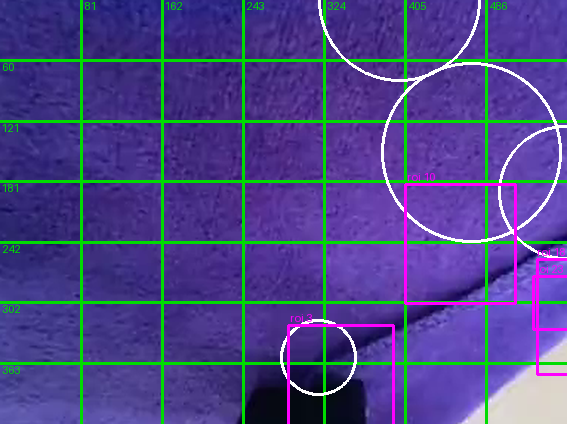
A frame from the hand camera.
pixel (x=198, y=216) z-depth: 4.8 inches
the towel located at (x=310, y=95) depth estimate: 4.2 inches
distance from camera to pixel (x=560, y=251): 5.5 inches
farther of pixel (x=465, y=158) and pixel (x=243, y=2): pixel (x=465, y=158)
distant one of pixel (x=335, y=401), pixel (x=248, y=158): pixel (x=335, y=401)
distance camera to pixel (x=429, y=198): 4.9 inches
